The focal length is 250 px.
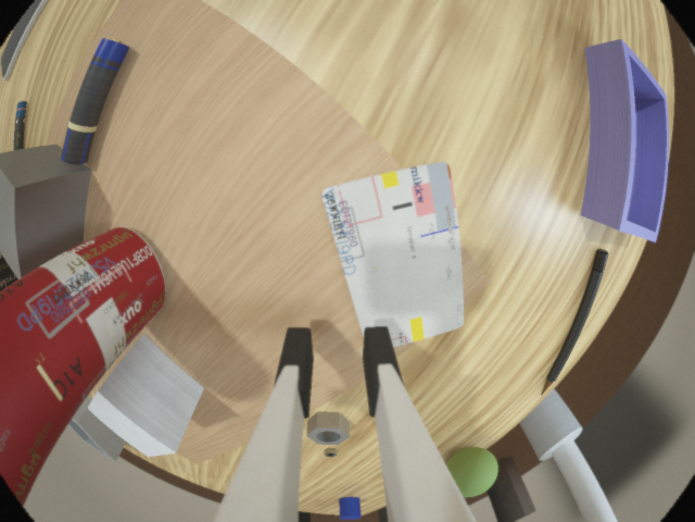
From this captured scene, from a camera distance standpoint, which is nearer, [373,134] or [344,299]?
[373,134]

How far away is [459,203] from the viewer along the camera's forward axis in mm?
101

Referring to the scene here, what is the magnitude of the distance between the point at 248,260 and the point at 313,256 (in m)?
0.030

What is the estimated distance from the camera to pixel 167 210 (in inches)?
3.75

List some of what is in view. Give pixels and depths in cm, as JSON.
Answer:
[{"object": "cap", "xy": [350, 508], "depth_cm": 22.3}, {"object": "card", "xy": [401, 250], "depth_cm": 10.7}, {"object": "nut", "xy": [328, 424], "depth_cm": 14.0}, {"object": "pencil", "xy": [579, 317], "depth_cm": 12.8}, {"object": "ball", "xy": [472, 470], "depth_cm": 15.5}, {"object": "block", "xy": [148, 399], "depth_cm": 9.7}]

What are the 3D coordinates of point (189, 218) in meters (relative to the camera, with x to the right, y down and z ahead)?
(-0.071, -0.019, 0.098)

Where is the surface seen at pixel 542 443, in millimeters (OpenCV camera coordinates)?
(311, 290, 242)

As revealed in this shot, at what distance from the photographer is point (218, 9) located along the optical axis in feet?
0.201

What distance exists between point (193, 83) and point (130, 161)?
0.049 meters

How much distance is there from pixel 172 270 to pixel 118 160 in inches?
2.58

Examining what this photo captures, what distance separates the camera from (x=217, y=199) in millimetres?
96

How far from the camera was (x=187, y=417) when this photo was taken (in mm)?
112

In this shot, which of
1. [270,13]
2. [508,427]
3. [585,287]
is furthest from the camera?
[508,427]

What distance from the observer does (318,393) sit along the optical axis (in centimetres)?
14.1

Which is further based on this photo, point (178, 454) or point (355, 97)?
point (178, 454)

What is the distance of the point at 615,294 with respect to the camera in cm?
13.2

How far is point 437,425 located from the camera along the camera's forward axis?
16.7cm

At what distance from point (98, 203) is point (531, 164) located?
22.9 centimetres
